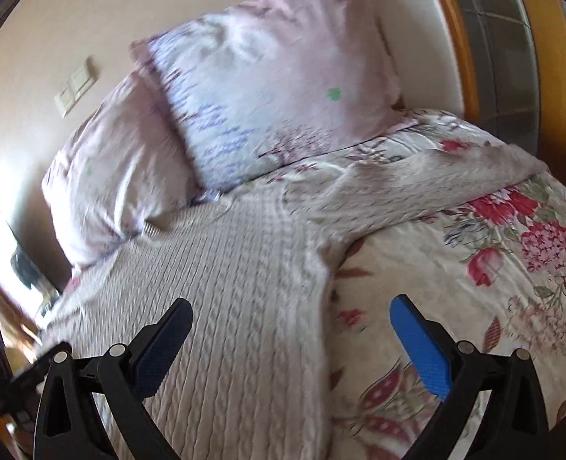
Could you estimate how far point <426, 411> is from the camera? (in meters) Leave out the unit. 0.103
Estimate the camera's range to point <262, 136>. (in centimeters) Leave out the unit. 39.7
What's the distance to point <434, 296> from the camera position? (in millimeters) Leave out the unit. 167
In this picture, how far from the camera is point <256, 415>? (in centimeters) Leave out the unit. 14.6
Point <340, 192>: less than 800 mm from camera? Yes
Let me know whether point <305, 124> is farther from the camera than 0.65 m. No
